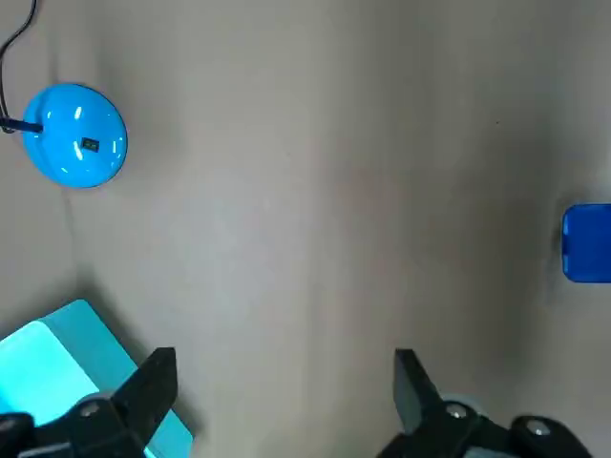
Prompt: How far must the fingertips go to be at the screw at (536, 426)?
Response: 9.3 centimeters

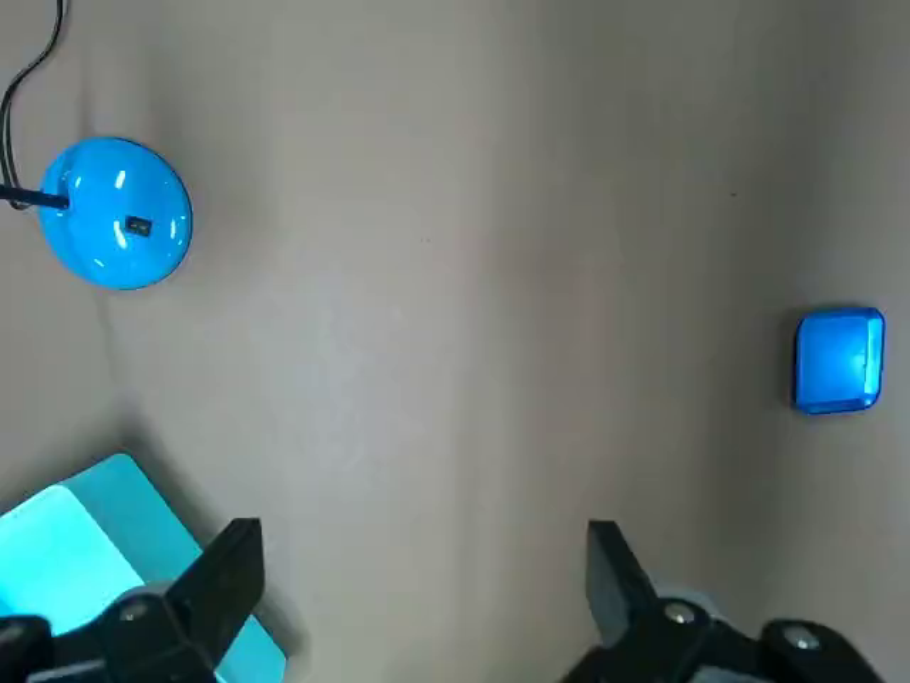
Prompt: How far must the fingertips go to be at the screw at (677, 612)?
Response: 7.7 centimeters

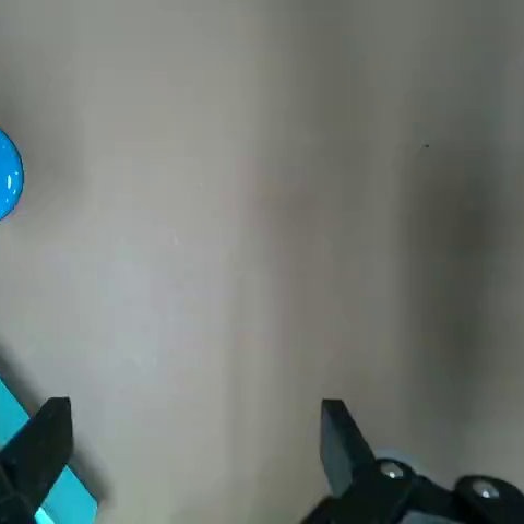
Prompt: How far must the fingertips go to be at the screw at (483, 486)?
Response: 9.2 centimeters

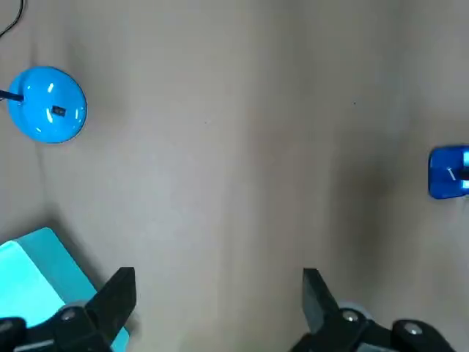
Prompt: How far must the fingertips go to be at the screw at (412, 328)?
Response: 9.3 centimeters

